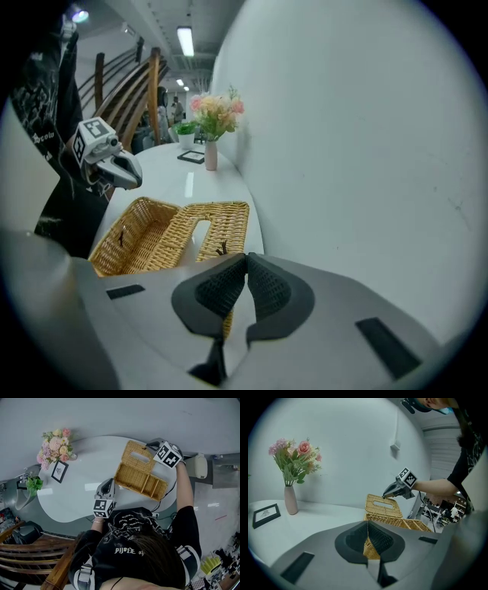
Operator: How far away does the lid at 226,220 sit from the point where this was shot?
Robot: Looks like 171 millimetres.
Operator: The box at 142,229 or pixel 327,202, farther from camera?
Robot: The box at 142,229, it's more distant.
Operator: camera to pixel 217,116 distance pls
Robot: Pixel 217,116 sits about 323 millimetres away.
Operator: Pick the nearer of pixel 190,248 and pixel 308,256.
Robot: Pixel 308,256 is nearer the lens.
Operator: Which is farther from the spot the photo was taken from, pixel 243,193 or pixel 330,171?
Robot: I think pixel 243,193.
